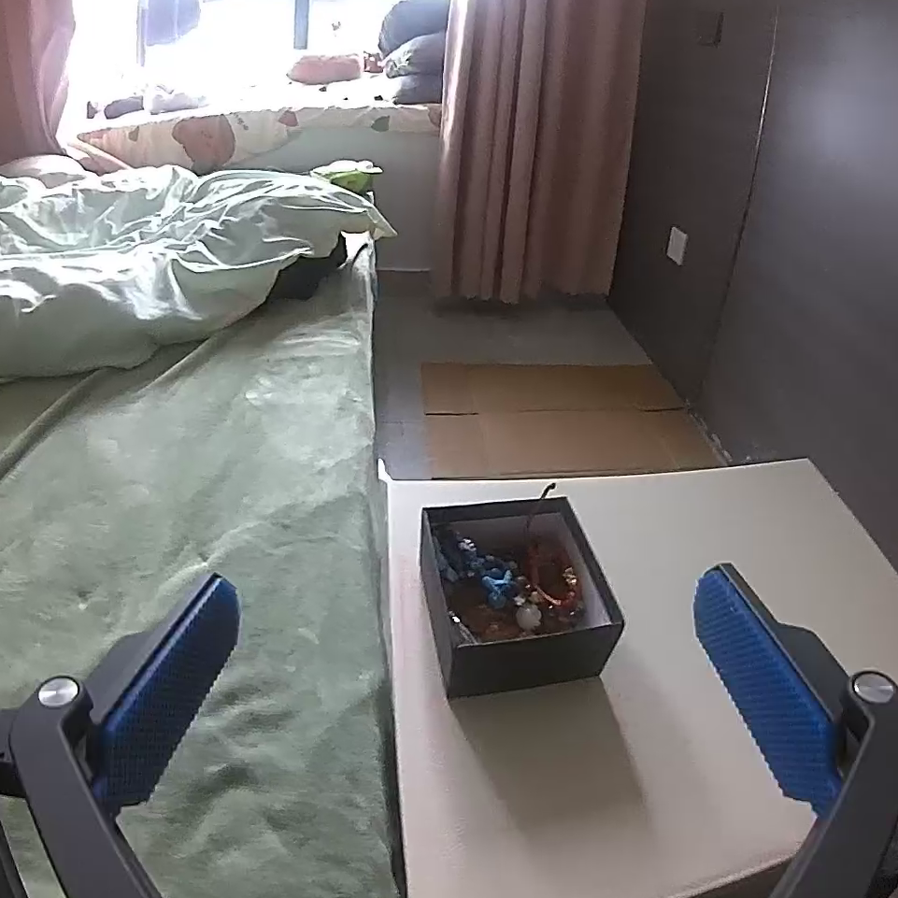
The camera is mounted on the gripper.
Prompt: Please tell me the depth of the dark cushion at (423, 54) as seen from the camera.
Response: 156.9 centimeters

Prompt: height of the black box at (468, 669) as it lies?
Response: 5.7 centimeters

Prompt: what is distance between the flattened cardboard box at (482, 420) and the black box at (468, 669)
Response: 108.9 centimeters

